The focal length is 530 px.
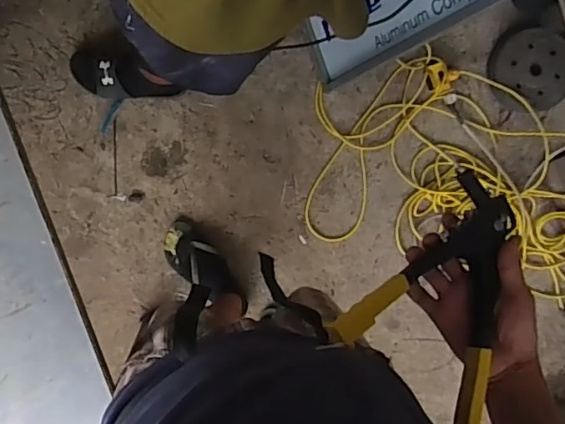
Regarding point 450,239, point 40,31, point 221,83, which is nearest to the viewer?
point 450,239

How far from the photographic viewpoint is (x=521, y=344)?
1.764ft

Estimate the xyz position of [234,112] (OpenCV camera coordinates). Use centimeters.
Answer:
(-12.6, -25.8, 134.8)

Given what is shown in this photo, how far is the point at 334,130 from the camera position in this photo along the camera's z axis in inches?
54.92

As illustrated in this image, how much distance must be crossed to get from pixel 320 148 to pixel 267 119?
0.519 ft

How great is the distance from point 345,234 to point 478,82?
1.806 ft

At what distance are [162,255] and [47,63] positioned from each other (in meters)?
0.57

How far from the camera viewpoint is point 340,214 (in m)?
1.42

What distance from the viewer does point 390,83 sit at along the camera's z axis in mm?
1403

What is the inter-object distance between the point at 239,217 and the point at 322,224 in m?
0.22

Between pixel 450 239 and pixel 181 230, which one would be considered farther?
pixel 181 230

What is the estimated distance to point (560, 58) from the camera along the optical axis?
1.41 metres

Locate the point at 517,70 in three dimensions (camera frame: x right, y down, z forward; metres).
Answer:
(0.615, -0.373, 1.422)

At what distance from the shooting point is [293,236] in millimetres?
1408

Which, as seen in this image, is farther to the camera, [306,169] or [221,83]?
[306,169]

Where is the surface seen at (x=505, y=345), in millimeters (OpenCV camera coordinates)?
(214, 129, 537)

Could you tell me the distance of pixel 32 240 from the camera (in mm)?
573

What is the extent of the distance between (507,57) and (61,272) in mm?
1284

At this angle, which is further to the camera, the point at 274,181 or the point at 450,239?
the point at 274,181

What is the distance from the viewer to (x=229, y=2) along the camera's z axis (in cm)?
42.9

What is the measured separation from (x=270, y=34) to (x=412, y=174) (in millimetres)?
1024

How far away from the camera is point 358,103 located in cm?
139.0

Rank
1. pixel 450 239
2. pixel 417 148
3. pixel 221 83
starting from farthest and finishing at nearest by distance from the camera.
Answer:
pixel 417 148 > pixel 221 83 > pixel 450 239
